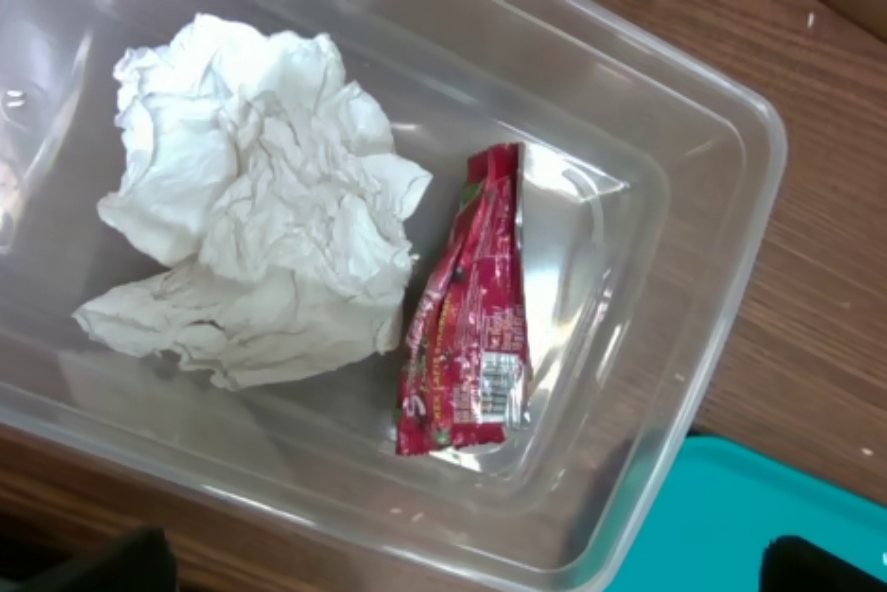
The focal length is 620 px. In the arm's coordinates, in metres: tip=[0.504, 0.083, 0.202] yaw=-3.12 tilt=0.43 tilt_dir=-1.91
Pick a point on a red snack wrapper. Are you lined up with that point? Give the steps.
Red snack wrapper: at (464, 377)
Where the gripper would land: (402, 401)
Gap right in the picture ~ 0.027 m
Gap up in the picture ~ 0.009 m
Picture right, in the arm's axes = (cos(yaw), sin(yaw)) = (cos(-3.12), sin(-3.12)) = (-1.000, -0.022)
Picture up, in the arm's axes = (-sin(yaw), cos(yaw)) = (0.022, -1.000)
Move = gap right * picture right + gap up * picture up = 0.027 * (-1.000, -0.022) + 0.009 * (0.022, -1.000) = (-0.027, -0.010) m
New position = tip + move = (0.504, 0.083) + (-0.027, -0.010) = (0.477, 0.073) m
Length of the move = sqrt((-0.027)**2 + (-0.010)**2) = 0.029 m
Lined up (within 0.02 m)? 0.029 >= 0.02, so no
